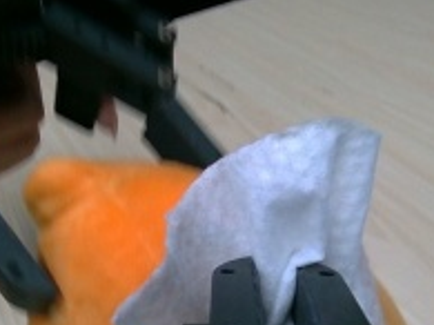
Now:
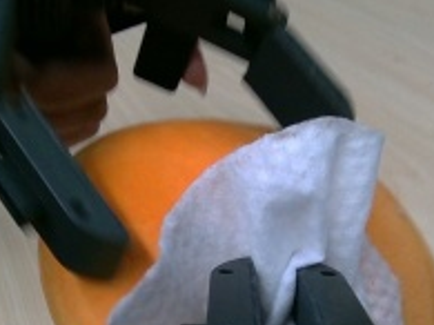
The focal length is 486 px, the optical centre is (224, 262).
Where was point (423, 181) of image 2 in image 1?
hidden
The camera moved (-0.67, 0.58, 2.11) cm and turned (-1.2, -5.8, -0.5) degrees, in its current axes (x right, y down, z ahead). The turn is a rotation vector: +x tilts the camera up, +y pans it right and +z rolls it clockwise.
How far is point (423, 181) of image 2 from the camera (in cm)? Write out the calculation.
Same point in image 1: hidden, so can't triangulate
Estimated depth ≈ 26.6 cm
